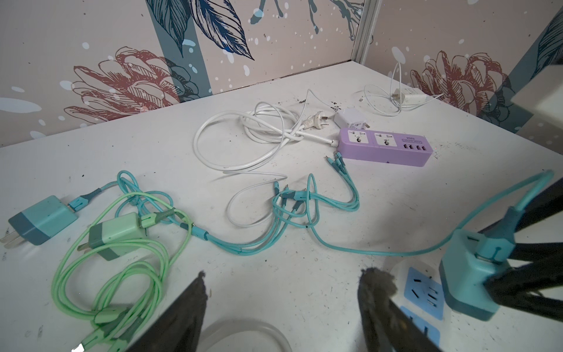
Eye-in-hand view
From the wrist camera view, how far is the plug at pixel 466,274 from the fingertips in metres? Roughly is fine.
Roughly 0.14 meters

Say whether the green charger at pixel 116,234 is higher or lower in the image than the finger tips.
Higher

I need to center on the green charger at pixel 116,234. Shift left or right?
Left

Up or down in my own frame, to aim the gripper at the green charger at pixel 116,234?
Down

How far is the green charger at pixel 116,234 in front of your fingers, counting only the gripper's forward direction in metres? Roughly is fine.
Roughly 0.11 meters

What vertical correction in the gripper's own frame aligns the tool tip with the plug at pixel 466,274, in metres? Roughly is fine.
Down by 0.03 meters

